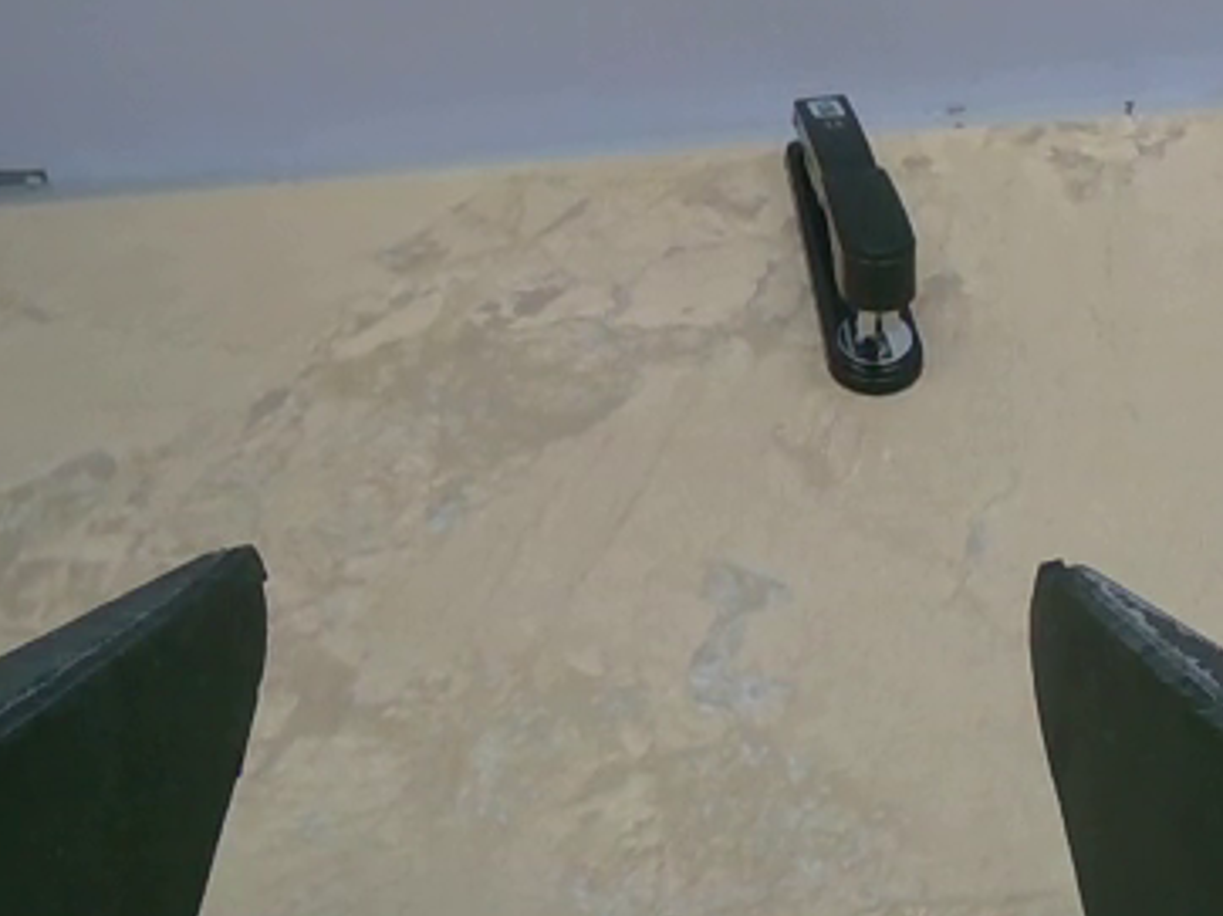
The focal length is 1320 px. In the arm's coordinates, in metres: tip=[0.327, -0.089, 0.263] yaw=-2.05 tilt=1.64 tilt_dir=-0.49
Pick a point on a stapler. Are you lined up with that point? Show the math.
Stapler: at (856, 234)
Where the gripper would land if it went straight down: below the picture
Error right in the picture ≈ 0.046 m
Error up in the picture ≈ 0.287 m
Picture right, in the arm's axes = (cos(yaw), sin(yaw)) = (cos(-2.05), sin(-2.05)) = (-0.461, -0.887)
Picture up, in the arm's axes = (-sin(yaw), cos(yaw)) = (0.887, -0.461)
Move = error right * picture right + error up * picture up = 0.046 * (-0.461, -0.887) + 0.287 * (0.887, -0.461) = (0.233, -0.173) m
Goal = tip + move = (0.327, -0.089) + (0.233, -0.173) = (0.560, -0.262) m
Distance to move = sqrt(0.233^2 + (-0.173)^2) = 0.290 m
Lined up (within 0.02 m)? 0.290 >= 0.02, so no
